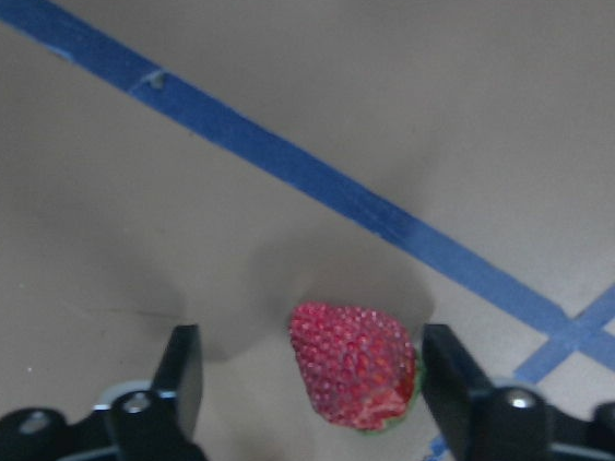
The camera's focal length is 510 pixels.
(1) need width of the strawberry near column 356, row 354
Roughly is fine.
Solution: 3 cm wide.
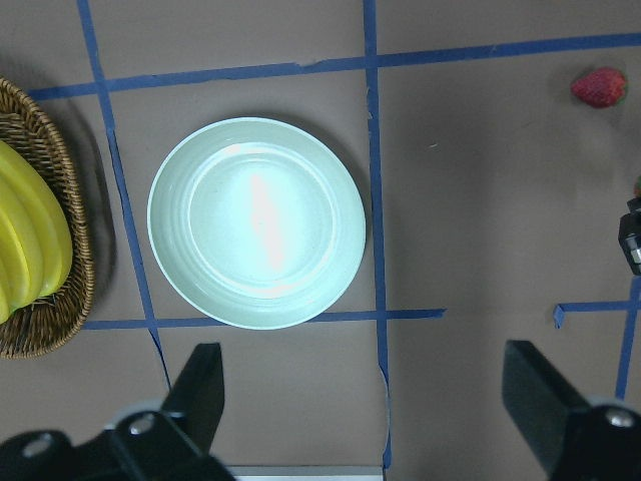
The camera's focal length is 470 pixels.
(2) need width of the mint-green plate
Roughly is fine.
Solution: 20 cm wide.
